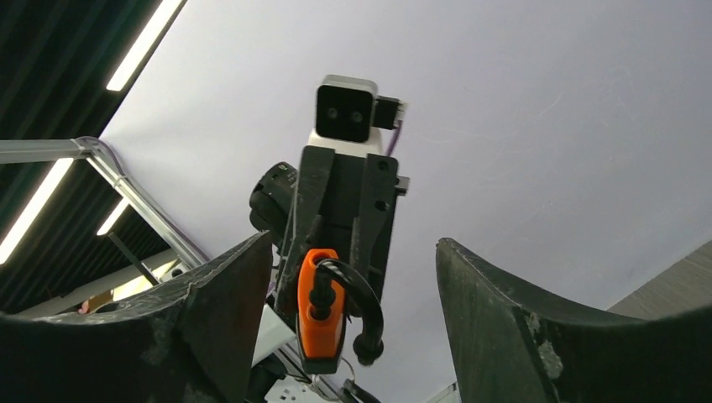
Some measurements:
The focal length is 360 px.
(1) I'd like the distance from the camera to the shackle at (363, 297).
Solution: 14 cm.
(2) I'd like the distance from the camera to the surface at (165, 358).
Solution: 7 cm.
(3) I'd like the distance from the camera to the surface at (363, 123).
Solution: 27 cm.
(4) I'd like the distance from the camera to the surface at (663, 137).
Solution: 59 cm.
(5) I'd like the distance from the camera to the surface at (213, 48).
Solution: 71 cm.
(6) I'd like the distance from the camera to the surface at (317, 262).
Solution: 17 cm.
